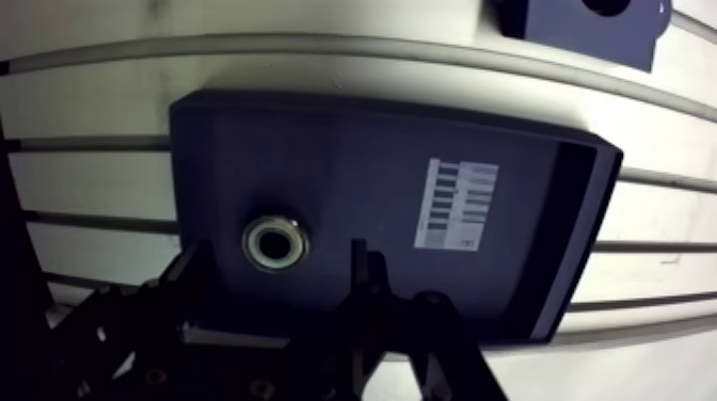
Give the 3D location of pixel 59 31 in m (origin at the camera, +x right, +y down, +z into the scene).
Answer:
(-0.158, -0.097, 0.161)

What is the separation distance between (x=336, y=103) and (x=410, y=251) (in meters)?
0.089

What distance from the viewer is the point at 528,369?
0.261 meters

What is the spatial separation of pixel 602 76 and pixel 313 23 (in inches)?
6.03

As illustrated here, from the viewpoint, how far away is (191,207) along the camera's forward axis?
185 millimetres

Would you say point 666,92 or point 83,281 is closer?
point 666,92

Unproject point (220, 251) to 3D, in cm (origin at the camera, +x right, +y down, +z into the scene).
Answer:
(-7.3, 2.2, 21.4)

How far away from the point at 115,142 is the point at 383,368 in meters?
0.214

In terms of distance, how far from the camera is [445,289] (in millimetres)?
228

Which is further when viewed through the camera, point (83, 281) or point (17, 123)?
point (83, 281)

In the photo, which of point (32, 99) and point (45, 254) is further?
point (45, 254)

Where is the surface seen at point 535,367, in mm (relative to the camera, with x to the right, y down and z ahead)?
(131, 113, 260)

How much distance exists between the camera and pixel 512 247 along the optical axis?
216mm

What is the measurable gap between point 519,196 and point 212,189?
15.7 cm

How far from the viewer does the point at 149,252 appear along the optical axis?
0.730 ft

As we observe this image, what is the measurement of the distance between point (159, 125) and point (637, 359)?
0.383m

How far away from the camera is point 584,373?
267 millimetres

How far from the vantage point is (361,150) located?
7.53 inches

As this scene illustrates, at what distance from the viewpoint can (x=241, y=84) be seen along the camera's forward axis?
18.1cm

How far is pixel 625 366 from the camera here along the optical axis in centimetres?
26.7

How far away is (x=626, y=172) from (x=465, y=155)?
0.366 ft
